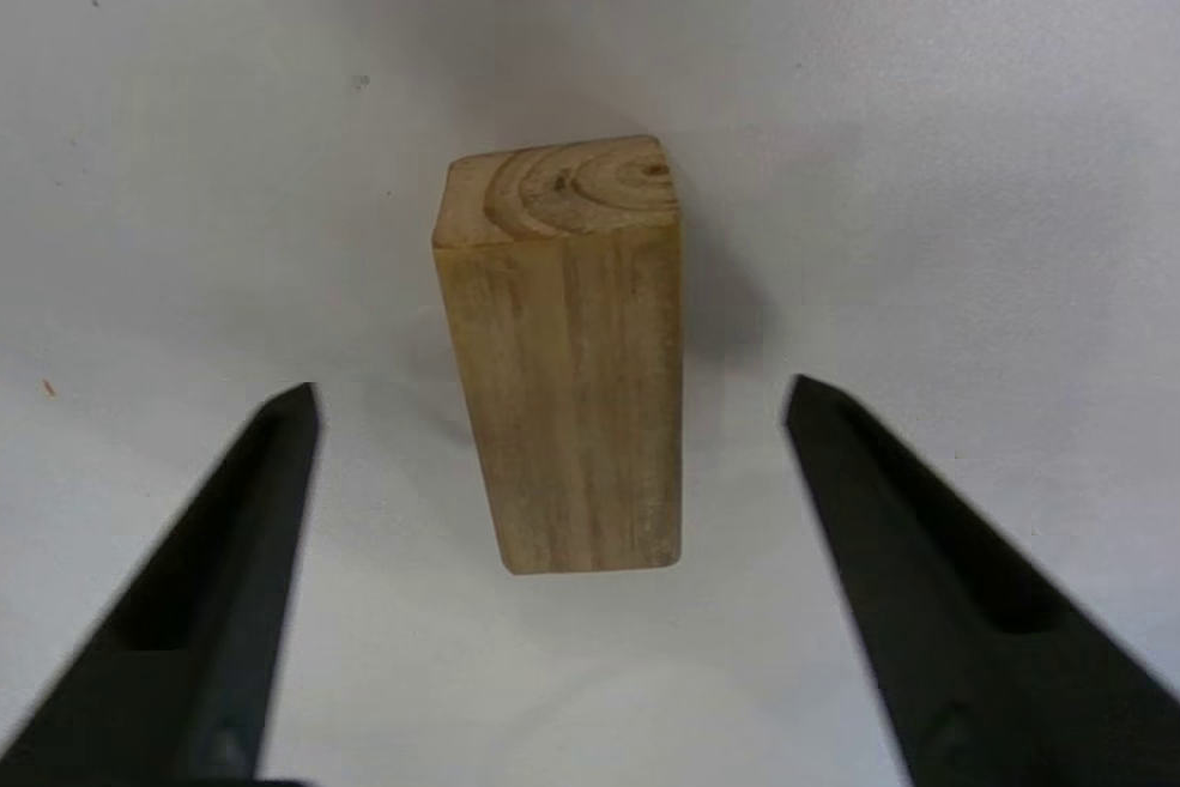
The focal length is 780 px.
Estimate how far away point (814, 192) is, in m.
0.115
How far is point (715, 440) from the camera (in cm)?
14.7
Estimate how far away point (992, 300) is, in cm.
12.7
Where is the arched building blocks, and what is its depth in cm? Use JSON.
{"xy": [568, 357], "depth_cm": 10.0}
